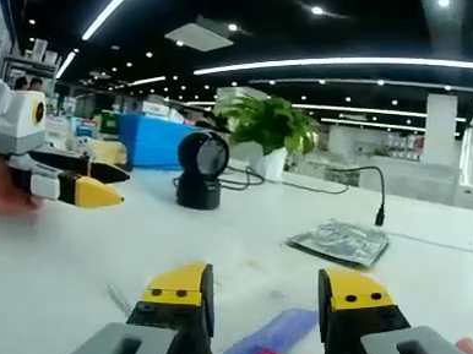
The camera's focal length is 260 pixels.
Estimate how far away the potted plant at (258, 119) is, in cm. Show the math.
Real span: about 26.7 cm
Opposite edges: (239, 99), (290, 152)
Span in the image = sqrt((290 - 239)^2 + (152 - 99)^2) = 74 px
Distance = focal length * real span / span in the image = 260 * 26.7 / 74 = 93.8 cm
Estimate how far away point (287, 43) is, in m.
4.169
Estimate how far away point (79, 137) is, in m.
0.715
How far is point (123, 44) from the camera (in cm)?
470.8
